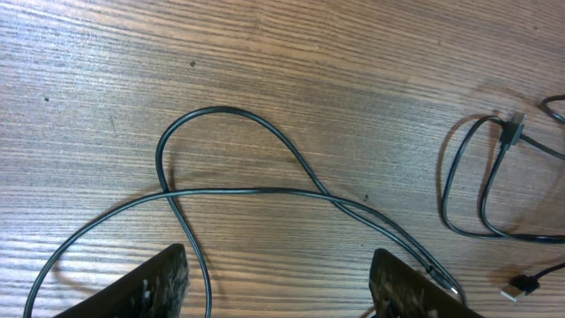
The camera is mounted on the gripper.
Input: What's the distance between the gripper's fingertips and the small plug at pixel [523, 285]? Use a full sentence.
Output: The gap from the gripper tips to the small plug at pixel [523, 285] is around 272 mm.
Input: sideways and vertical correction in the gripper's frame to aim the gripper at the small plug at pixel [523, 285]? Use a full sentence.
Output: The in-plane displacement from the gripper axis to the small plug at pixel [523, 285] amounts to 211 mm to the right and 137 mm down.
